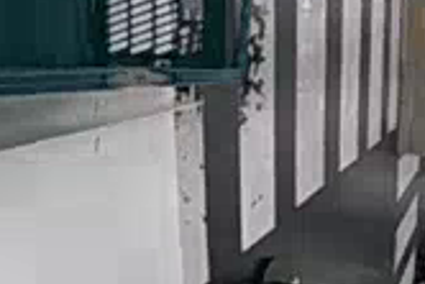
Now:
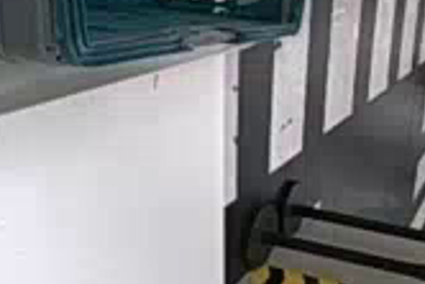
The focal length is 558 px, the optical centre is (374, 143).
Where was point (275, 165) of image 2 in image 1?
[247, 243]
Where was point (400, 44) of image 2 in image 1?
[368, 113]
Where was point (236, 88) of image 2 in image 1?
[202, 166]
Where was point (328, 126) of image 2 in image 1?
[300, 200]
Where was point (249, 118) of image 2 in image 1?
[217, 196]
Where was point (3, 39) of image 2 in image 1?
out of view
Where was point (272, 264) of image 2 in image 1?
out of view
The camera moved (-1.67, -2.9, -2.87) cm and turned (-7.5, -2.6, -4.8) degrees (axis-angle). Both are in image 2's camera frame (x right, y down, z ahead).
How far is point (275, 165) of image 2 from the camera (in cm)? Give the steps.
Same point in image 1: (247, 243)
Lens distortion: small
With the camera's turn undone = (247, 243) rotated by (7.5, 2.6, 4.8) degrees = (270, 159)
Disparity in y = 159 - 165 = -6 px, too small to triangulate
Estimated depth: about 283.9 cm
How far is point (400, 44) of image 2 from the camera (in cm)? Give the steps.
Same point in image 1: (368, 113)
Lens distortion: small
With the camera's turn undone = (368, 113) rotated by (7.5, 2.6, 4.8) degrees = (399, 39)
Disparity in y = 39 - 44 = -5 px, too small to triangulate
Estimated depth: about 502.4 cm
